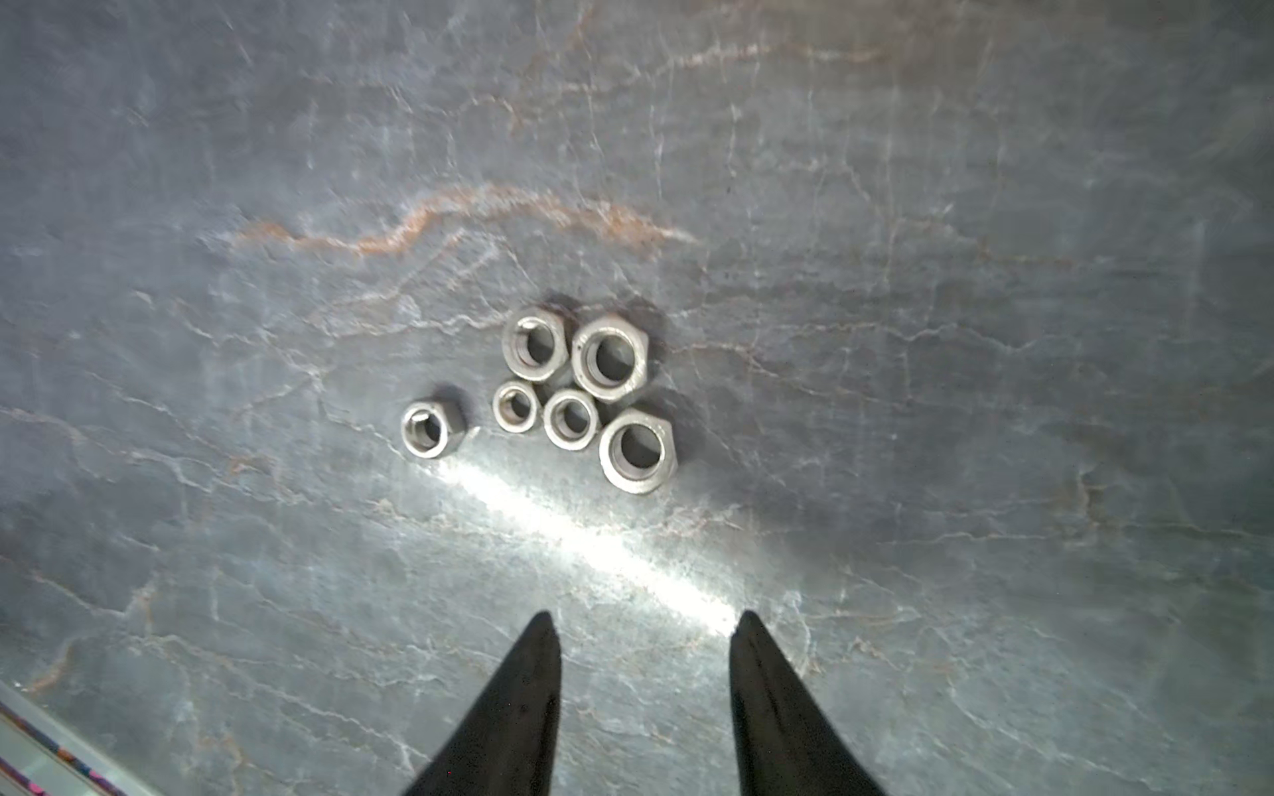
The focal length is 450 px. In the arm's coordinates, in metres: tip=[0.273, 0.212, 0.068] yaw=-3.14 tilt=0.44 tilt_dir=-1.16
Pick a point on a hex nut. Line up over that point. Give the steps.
Hex nut: pixel (431, 418)
Spot straight below the gripper: (671, 542)
Offset right in the picture: about -0.086 m
Offset up in the picture: about 0.036 m
Picture right, in the arm's axes = (cos(yaw), sin(yaw)) = (cos(-3.14), sin(-3.14)) = (-1.000, -0.002)
Picture up, in the arm's axes = (-sin(yaw), cos(yaw)) = (0.002, -1.000)
Move = offset right * picture right + offset up * picture up = -0.086 * (-1.000, -0.002) + 0.036 * (0.002, -1.000) = (0.086, -0.036) m
Target = tip + move = (0.273, 0.212) + (0.086, -0.036) = (0.359, 0.176) m
Distance to move = sqrt(0.086^2 + (-0.036)^2) = 0.093 m
Lined up before the move (within 0.02 m)? 0.093 >= 0.02, so no
